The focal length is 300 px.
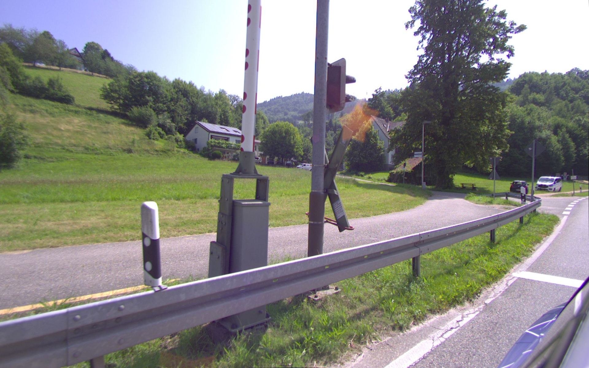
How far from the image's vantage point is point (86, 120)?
220 ft

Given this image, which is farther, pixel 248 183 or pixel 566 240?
pixel 248 183

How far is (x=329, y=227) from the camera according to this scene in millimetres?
7934

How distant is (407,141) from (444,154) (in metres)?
5.59

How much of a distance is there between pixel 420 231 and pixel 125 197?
9300mm

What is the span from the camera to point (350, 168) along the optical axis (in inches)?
2903

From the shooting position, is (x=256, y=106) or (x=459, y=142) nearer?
(x=256, y=106)

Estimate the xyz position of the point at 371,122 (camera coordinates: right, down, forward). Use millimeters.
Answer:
(18705, -12936, 70906)

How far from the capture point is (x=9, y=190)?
931cm

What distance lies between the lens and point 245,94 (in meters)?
2.96

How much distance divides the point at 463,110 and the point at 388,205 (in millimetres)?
26591

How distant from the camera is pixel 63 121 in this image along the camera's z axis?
60.8 meters

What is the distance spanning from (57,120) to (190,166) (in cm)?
3052

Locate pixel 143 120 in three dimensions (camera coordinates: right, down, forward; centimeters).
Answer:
(-3613, -1418, 7459)

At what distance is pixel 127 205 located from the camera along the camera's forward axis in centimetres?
913

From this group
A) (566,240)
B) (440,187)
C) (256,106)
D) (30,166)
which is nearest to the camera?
(256,106)

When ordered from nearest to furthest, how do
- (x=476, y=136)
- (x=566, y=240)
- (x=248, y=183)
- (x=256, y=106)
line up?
(x=256, y=106) → (x=566, y=240) → (x=248, y=183) → (x=476, y=136)

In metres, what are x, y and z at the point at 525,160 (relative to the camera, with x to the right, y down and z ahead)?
(49.99, -4.10, 64.84)

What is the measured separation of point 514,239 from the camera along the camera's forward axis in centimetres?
736

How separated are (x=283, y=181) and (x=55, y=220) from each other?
1561 centimetres

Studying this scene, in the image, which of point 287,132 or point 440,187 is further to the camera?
point 287,132

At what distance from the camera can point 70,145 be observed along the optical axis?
50.2m

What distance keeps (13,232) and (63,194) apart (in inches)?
167
